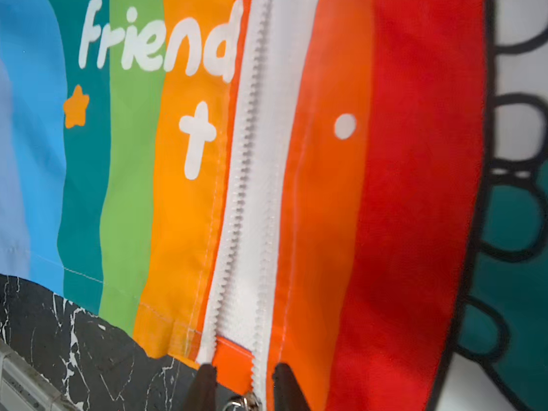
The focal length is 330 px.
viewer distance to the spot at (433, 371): 122 mm
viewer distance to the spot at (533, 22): 99 mm
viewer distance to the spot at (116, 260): 177 mm
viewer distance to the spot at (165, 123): 155 mm
